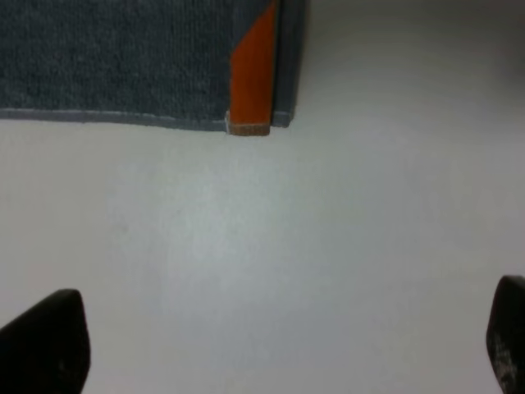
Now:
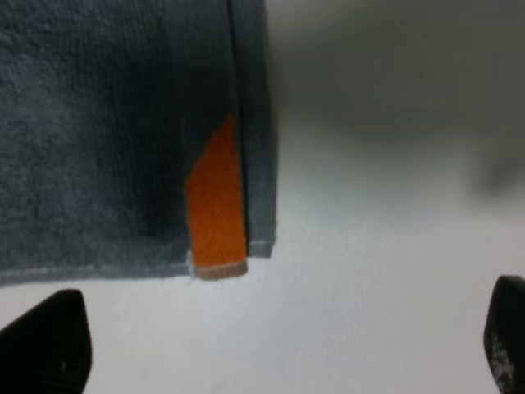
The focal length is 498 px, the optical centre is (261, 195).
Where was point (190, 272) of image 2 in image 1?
[226, 128]
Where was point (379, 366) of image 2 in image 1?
[359, 225]
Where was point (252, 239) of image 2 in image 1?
[276, 109]
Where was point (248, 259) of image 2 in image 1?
[271, 126]
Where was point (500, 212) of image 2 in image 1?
[469, 108]
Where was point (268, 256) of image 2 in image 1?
[287, 127]
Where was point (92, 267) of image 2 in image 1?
[154, 115]
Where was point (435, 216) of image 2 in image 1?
[419, 106]
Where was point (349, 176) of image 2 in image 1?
[356, 66]
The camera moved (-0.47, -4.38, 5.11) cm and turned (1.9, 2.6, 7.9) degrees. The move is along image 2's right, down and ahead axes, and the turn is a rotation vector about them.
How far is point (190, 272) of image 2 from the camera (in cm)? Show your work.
Match in image 1: (226, 128)
Lens distortion: small
With the camera's turn undone = (226, 128) rotated by (-1.9, -2.6, -7.9) degrees = (196, 151)
Disparity in y = 151 - 272 = -121 px
Pixels from centre = 151 - 195 = -44 px
Depth = (focal length × move down - pixels from centre × move ahead) / disparity = (498 × (-4.38) - (-44) × 5.11) / (-121) = (-2181.24 - (-224.84)) / (-121) = -1956.4 / (-121) = 16.2 cm
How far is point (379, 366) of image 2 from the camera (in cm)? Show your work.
Match in image 1: (359, 225)
Lens distortion: small
With the camera's turn undone = (359, 225) rotated by (-1.9, -2.6, -7.9) degrees = (340, 229)
Disparity in y = 229 - 366 = -137 px
Pixels from centre = 229 - 195 = 34 px
Depth = (focal length × move down - pixels from centre × move ahead) / disparity = (498 × (-4.38) - 34 × 5.11) / (-137) = (-2181.24 - 173.74) / (-137) = -2354.98 / (-137) = 17.2 cm
